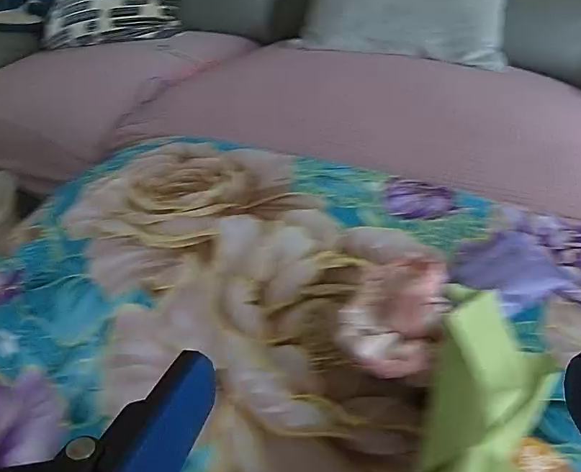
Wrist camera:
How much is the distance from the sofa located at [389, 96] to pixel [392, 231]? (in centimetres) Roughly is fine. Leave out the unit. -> 30
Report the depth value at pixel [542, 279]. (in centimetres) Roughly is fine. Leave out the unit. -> 28
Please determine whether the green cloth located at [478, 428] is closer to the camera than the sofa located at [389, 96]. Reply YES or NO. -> YES
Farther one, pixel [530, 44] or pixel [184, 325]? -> pixel [530, 44]
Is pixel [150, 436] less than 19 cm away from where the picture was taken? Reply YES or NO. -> YES
